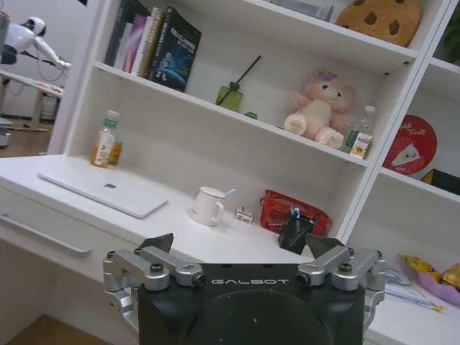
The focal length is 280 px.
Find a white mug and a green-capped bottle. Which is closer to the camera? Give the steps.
White mug: pixel (208, 205), depth ≈ 79.8 cm
Green-capped bottle: pixel (106, 140), depth ≈ 95.3 cm
Depths: 79.8 < 95.3
Closer: white mug
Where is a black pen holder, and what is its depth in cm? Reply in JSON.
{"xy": [295, 232], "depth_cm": 84.2}
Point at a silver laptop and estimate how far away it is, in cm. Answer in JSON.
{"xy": [105, 192], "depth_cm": 74.4}
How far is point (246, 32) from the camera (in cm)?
105.5
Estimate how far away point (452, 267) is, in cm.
97.9
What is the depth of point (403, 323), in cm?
66.2
